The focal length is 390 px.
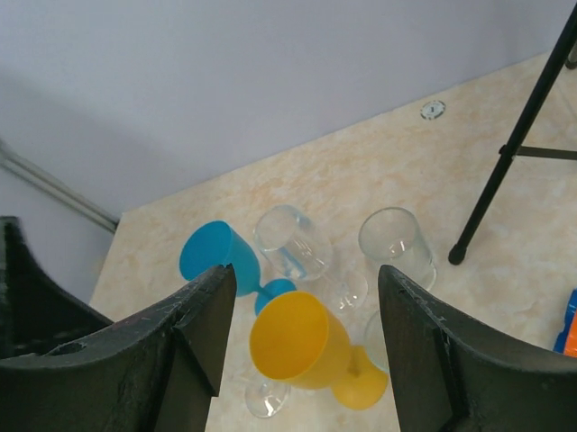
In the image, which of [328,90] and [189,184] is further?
[189,184]

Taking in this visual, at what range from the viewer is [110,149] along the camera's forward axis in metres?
0.819

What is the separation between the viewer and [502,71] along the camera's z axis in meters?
0.603

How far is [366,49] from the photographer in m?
0.607

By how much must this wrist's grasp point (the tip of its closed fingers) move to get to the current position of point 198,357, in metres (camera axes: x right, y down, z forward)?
(-0.029, 0.016, -0.044)

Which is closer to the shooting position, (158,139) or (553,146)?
(553,146)

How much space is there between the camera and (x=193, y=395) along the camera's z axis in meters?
0.101

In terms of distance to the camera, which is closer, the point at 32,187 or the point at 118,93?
the point at 118,93

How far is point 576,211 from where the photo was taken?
0.430 m

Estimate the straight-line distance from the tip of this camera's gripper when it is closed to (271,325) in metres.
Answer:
0.243

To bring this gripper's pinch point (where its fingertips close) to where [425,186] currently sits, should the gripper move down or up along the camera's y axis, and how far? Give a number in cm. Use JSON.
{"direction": "up", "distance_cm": 6.5}

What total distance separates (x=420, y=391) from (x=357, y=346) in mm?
413

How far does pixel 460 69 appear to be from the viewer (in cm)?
61.8

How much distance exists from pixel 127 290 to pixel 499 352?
0.836m

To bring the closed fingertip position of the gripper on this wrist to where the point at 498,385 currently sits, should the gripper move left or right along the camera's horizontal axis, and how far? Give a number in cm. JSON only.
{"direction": "right", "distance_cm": 2.4}

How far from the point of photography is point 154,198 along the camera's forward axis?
3.086ft

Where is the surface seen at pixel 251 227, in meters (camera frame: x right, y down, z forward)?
(-0.065, 0.020, 0.714)

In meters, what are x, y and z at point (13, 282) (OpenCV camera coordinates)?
(-0.160, 0.039, 0.235)

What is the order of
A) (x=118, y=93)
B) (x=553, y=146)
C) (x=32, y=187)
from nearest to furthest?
1. (x=553, y=146)
2. (x=118, y=93)
3. (x=32, y=187)

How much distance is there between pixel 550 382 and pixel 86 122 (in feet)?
2.808

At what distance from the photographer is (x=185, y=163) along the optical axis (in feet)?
2.746

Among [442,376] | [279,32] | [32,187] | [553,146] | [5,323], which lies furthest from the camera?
[32,187]

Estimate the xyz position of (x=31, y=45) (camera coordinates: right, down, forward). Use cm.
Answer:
(-40.7, -27.1, 64.1)

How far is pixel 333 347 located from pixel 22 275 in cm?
23.3

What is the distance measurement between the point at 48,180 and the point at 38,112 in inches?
7.64

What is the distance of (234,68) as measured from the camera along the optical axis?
0.653 metres

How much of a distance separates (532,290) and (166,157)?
698mm
